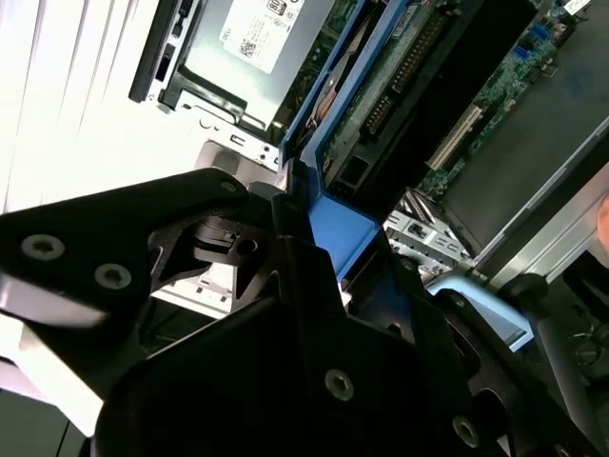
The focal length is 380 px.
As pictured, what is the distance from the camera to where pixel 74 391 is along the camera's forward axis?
2.49 inches

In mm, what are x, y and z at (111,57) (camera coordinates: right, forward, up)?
(-211, 412, 187)

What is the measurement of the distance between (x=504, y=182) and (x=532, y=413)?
0.341 meters

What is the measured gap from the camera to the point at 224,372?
66 mm

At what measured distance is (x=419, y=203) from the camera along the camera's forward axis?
429 millimetres

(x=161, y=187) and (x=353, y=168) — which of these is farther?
(x=353, y=168)

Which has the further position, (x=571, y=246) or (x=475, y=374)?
(x=571, y=246)

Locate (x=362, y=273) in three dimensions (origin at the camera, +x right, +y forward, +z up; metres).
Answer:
(0.021, 0.135, -0.017)

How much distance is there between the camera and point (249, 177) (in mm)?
481

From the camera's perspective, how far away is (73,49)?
1.330 feet

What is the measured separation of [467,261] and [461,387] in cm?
30.8

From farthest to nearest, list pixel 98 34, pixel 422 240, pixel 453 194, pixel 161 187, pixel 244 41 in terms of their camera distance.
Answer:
1. pixel 453 194
2. pixel 98 34
3. pixel 422 240
4. pixel 244 41
5. pixel 161 187

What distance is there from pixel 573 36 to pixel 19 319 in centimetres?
52.2

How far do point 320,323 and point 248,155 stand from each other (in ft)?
0.770

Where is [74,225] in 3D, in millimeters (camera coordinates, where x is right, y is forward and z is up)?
(-45, 73, 0)

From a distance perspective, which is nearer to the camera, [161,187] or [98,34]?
[161,187]

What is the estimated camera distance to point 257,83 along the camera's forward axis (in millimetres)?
281

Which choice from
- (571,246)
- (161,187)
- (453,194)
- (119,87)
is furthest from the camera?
(571,246)

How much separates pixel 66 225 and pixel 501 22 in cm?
12.3

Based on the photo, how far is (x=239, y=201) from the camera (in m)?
0.110

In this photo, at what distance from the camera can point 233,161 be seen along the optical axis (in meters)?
0.462

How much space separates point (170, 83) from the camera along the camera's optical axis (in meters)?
0.270

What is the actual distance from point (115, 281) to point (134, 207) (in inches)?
0.88
